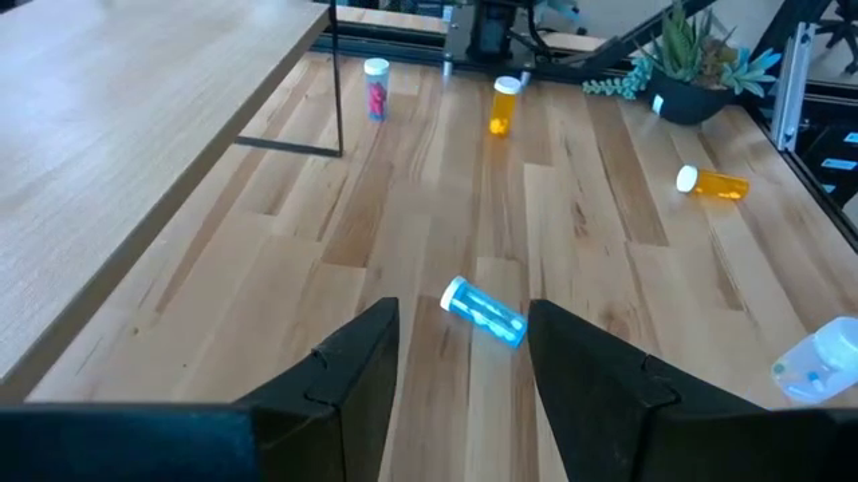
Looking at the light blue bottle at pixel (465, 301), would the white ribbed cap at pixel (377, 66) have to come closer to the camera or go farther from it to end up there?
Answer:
closer
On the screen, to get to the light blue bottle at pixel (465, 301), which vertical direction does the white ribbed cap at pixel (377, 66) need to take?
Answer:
down
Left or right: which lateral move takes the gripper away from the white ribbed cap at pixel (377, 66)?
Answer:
right
